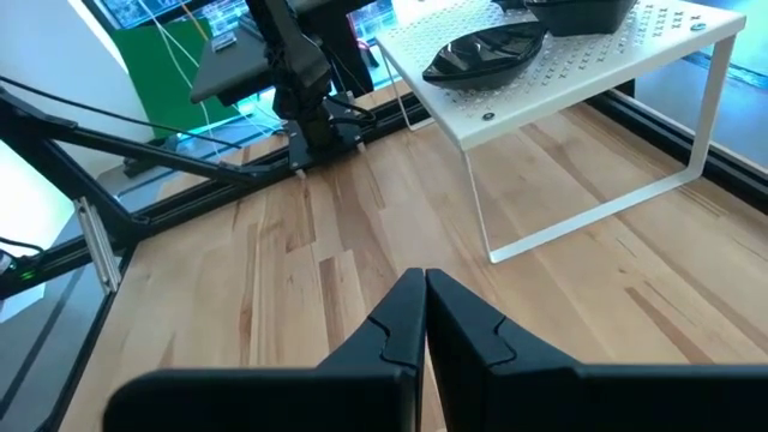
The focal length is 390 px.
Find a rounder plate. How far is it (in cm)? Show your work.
Pixel: (486, 54)
Edges: (425, 69), (540, 48)
Span in pixels = sqrt((540 - 425)^2 + (69 - 48)^2) = 117 px
Real span ≈ 9.3 cm
Depth = focal length * real span / span in pixels = 390 * 9.3 / 117 = 31.0 cm
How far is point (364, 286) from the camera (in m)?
0.42
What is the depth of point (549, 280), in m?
0.36
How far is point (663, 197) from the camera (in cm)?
38.0
